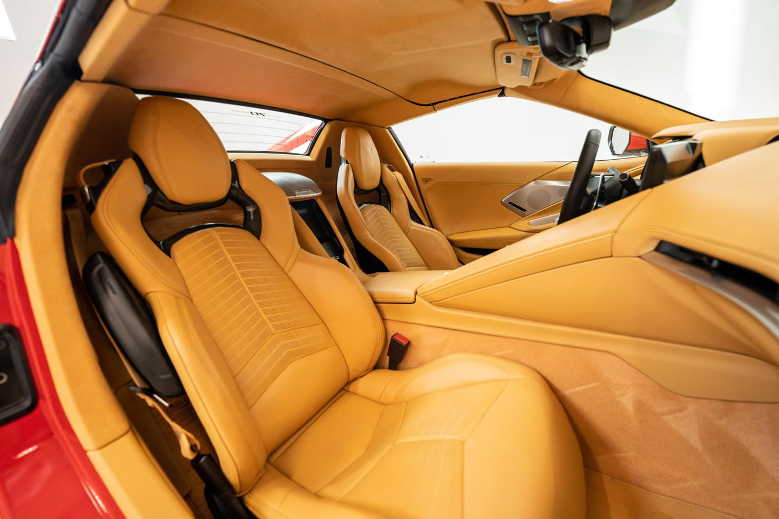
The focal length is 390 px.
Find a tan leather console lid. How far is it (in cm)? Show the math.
Position in the image: (399, 285)
Endpoints: (368, 292), (448, 273)
Size in the image = √((448 - 368)² + (292 - 273)²) = 82 px
True size ≈ 22.3 cm
Distance = focal length × true size / size in the image = 390 × 22.3 / 82 = 106.1 cm
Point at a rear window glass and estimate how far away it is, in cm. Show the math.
Position in the image: (258, 127)
Endpoints: (138, 96), (312, 139)
Size in the image = √((312 - 138)² + (139 - 96)²) = 179 px
True size ≈ 67.8 cm
Distance = focal length × true size / size in the image = 390 × 67.8 / 179 = 147.7 cm
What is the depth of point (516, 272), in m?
0.804
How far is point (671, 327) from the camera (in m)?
0.698
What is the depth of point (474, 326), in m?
0.889
